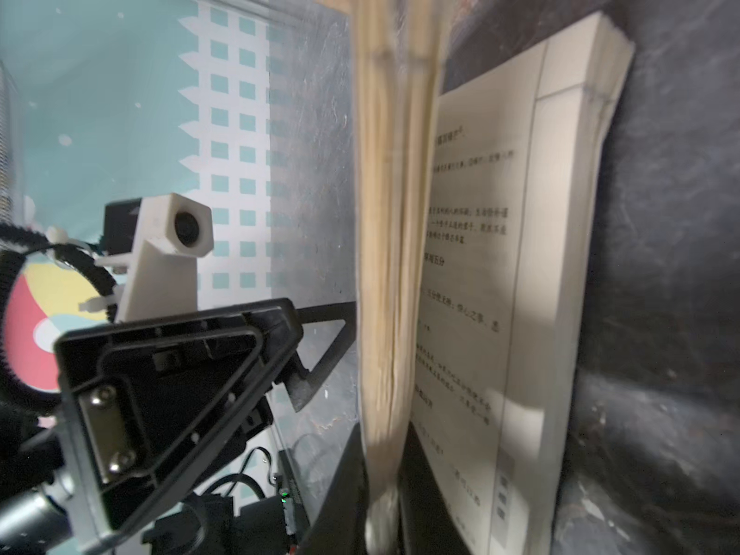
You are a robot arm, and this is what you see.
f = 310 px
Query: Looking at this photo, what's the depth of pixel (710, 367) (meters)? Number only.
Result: 0.060
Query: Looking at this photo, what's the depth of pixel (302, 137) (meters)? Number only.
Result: 0.356
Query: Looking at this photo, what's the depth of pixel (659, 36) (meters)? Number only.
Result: 0.063
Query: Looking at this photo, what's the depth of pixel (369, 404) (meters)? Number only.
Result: 0.077
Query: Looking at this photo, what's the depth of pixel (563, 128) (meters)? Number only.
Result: 0.070
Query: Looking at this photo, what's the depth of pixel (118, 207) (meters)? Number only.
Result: 0.179
